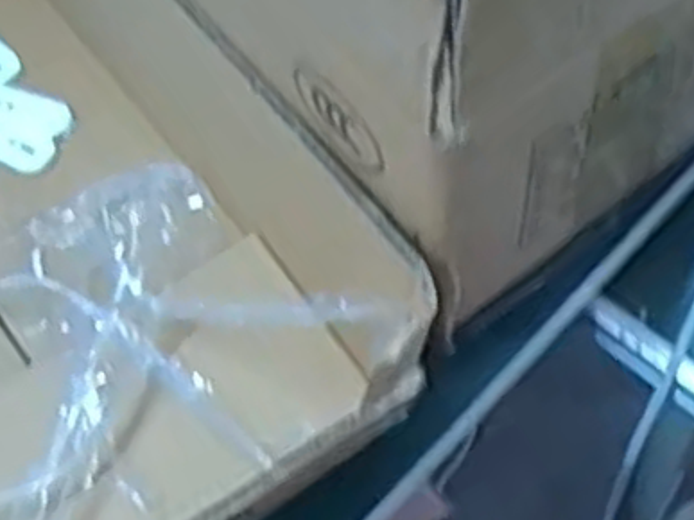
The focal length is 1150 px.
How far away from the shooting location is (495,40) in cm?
30.8

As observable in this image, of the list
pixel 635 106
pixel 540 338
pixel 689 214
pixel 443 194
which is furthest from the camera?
pixel 689 214

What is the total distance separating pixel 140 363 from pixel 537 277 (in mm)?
162

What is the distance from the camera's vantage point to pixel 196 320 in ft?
1.46

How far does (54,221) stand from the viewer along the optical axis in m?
0.50

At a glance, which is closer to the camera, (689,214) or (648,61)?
(648,61)

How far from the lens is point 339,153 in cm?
40.0

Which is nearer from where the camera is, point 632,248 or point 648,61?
point 648,61

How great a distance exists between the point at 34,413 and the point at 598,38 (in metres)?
0.24

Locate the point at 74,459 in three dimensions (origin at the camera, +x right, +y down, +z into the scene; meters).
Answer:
(-0.097, 0.071, 0.425)

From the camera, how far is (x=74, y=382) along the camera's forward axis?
43.6cm

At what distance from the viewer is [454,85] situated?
31.7 cm

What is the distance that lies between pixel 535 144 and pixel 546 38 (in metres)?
0.06

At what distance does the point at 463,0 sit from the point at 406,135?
2.90 inches

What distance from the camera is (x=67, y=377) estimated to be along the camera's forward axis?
17.30 inches

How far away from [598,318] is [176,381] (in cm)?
19.1

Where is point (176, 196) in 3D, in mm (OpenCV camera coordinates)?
(-71, -27, 492)

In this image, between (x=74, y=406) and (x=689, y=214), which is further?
(x=689, y=214)

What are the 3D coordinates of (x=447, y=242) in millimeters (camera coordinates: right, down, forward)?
(34, -6, 388)

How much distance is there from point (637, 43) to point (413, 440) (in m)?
0.17

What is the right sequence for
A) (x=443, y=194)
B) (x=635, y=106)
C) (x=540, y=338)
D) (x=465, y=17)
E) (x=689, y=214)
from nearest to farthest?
1. (x=465, y=17)
2. (x=443, y=194)
3. (x=635, y=106)
4. (x=540, y=338)
5. (x=689, y=214)

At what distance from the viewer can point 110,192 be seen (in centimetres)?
49.2

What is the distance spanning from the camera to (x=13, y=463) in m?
0.42
